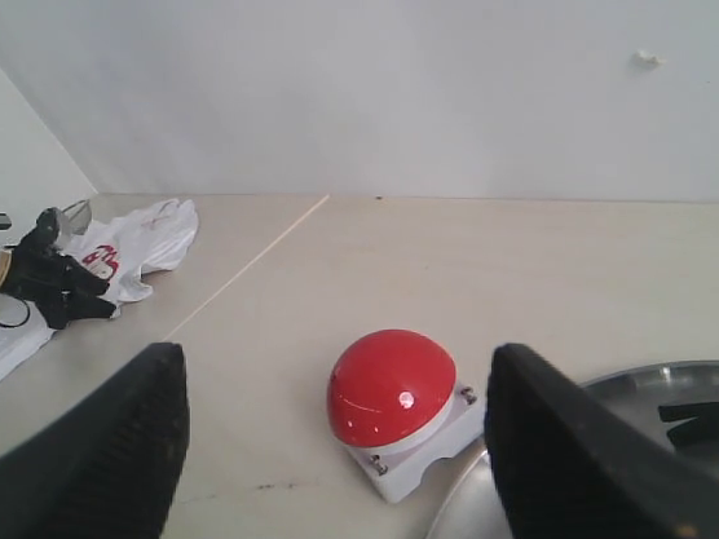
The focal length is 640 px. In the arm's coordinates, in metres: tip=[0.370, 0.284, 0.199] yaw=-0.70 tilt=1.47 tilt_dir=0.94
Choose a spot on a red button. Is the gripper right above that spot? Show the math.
Red button: pixel (392, 396)
Going straight down, the gripper lands: below the picture
Error right in the picture ≈ -0.070 m
Error up in the picture ≈ 0.198 m
Picture right, in the arm's axes = (cos(yaw), sin(yaw)) = (cos(-0.70), sin(-0.70)) = (0.765, -0.644)
Picture up, in the arm's axes = (-sin(yaw), cos(yaw)) = (0.644, 0.765)
Move = error right · picture right + error up · picture up = -0.070 · (0.765, -0.644) + 0.198 · (0.644, 0.765) = (0.074, 0.197) m
Goal = tip + move = (0.370, 0.284) + (0.074, 0.197) = (0.444, 0.481) m
Distance to move = √(0.074² + 0.197²) = 0.210 m
Lined up (within 0.02 m)? 0.210 ≥ 0.02, so no
